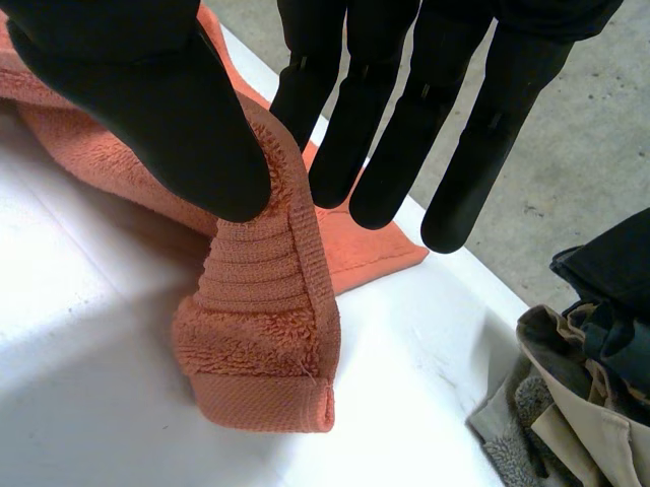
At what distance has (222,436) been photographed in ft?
0.49

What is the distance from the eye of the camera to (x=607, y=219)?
1.807 ft

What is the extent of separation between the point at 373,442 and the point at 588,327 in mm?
140

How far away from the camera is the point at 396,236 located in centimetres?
41.4

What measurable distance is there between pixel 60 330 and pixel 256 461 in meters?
0.09

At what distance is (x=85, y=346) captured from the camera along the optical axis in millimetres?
142

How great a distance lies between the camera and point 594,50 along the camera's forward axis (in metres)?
0.52

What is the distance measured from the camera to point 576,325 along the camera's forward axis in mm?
306

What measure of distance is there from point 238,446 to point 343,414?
62 mm

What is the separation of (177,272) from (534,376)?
0.763 ft

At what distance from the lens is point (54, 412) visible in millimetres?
122

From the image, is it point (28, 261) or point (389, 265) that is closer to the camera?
point (28, 261)

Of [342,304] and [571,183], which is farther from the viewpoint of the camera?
[571,183]

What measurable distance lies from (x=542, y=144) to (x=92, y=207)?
0.58 m

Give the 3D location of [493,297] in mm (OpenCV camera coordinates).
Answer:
(222, 74, 515)

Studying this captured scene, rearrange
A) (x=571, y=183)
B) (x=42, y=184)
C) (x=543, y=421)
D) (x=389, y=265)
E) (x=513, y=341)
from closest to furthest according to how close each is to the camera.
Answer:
(x=42, y=184) < (x=543, y=421) < (x=389, y=265) < (x=513, y=341) < (x=571, y=183)

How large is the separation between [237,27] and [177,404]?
730 millimetres

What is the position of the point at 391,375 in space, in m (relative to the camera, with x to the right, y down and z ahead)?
(0.042, 0.082, 0.242)

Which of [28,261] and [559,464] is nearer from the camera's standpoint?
[28,261]

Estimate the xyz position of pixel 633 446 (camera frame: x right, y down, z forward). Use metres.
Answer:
(0.143, 0.095, 0.183)

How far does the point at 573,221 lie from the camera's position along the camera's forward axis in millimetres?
568

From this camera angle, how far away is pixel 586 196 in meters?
0.56

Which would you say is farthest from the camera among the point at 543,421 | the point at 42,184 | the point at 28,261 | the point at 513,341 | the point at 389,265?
the point at 513,341
